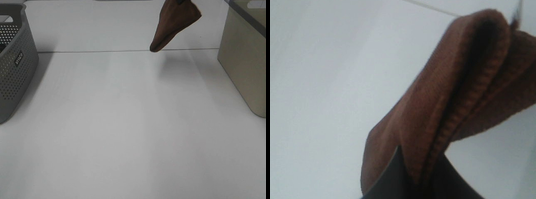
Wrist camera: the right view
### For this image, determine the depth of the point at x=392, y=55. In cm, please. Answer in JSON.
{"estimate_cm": 40.3}

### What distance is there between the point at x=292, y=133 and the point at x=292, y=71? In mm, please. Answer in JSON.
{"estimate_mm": 103}

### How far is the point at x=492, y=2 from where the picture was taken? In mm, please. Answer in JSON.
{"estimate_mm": 382}

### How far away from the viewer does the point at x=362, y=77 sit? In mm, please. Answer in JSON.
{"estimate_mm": 407}

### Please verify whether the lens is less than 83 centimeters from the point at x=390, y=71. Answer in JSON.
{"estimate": true}

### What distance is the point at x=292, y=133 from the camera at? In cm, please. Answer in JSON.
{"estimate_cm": 41.6}

